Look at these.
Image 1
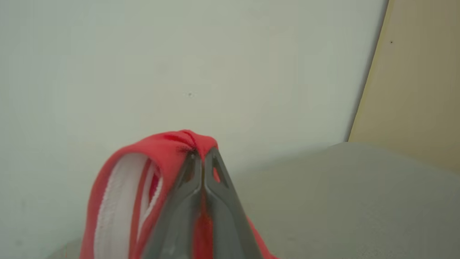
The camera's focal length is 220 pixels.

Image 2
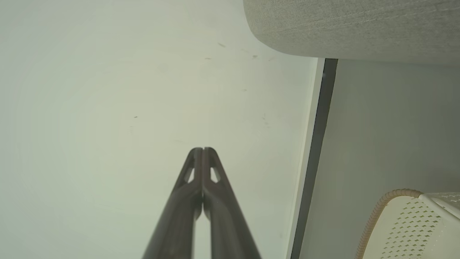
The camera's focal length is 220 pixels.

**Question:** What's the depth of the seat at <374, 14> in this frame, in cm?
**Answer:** 18.0 cm

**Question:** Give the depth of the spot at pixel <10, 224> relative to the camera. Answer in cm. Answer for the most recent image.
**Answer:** 62.9 cm

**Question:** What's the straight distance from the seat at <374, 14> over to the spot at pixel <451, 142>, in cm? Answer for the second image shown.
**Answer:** 39.1 cm

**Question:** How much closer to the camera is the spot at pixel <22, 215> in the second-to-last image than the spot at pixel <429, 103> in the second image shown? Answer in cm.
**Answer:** 9.1 cm

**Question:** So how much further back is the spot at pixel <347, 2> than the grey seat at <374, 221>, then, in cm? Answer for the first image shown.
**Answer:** 29.3 cm

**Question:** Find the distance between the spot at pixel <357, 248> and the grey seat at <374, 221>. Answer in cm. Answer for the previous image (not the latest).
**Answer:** 7.5 cm

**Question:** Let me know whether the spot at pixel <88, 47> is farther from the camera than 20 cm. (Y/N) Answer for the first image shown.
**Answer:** Y

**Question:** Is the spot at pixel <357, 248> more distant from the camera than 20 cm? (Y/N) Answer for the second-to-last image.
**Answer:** Y

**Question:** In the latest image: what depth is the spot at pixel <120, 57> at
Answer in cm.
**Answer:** 55.6 cm

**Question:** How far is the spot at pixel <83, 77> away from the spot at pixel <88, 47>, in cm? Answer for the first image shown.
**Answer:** 5.0 cm

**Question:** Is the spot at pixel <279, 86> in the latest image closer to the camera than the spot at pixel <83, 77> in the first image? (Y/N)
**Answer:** N

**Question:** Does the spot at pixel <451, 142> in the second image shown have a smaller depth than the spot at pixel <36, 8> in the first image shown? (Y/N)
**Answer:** N

